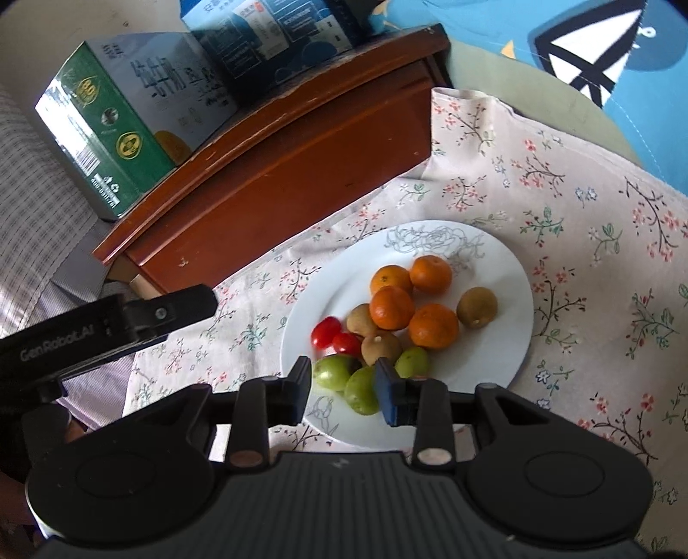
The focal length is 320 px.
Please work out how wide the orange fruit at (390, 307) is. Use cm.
around 3.1 cm
